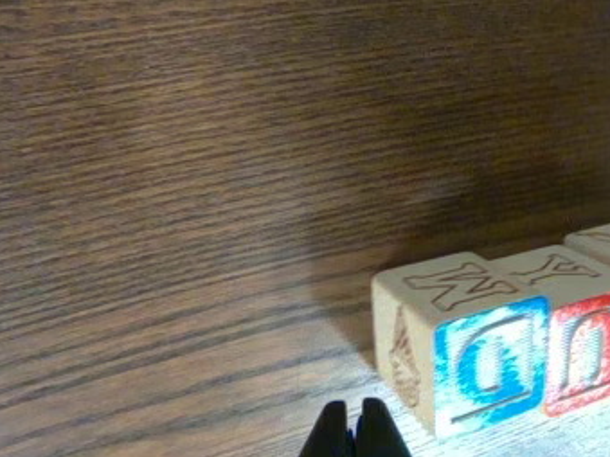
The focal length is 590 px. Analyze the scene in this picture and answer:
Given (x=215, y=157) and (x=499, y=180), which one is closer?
(x=215, y=157)

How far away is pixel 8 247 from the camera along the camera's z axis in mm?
118

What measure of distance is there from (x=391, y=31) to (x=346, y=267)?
0.184 feet

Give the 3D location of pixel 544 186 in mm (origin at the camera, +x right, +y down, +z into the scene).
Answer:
(66, -12, 155)

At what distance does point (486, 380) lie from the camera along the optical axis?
0.413ft

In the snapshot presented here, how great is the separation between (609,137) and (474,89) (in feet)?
0.160

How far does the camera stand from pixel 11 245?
118mm

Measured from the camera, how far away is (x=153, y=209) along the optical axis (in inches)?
4.90

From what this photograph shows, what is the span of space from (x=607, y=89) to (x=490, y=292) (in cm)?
7.1

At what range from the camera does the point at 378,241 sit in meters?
0.143

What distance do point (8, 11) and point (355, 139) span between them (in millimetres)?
71

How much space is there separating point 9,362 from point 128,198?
4.1 cm

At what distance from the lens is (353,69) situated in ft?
0.424

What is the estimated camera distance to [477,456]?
176 mm

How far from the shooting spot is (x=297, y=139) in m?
0.130

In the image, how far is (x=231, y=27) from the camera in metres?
0.119

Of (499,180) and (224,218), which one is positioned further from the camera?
(499,180)

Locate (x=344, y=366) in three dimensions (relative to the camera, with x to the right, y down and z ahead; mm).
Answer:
(11, 35, 150)

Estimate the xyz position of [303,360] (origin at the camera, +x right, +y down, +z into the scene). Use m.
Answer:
(0.000, 0.033, 0.146)

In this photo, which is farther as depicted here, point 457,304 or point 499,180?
point 499,180

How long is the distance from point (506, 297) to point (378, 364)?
1.56 inches
